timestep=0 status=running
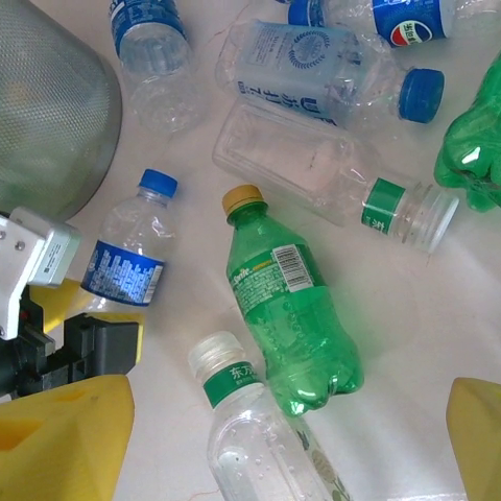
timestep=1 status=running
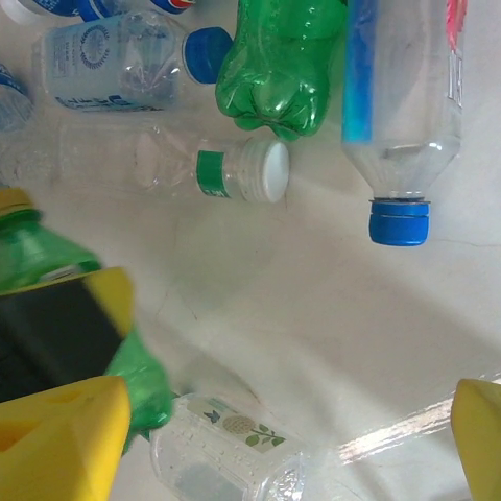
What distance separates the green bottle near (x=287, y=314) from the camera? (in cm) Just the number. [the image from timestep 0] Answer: 25.2
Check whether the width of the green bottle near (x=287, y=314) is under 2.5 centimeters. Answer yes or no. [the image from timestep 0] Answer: no
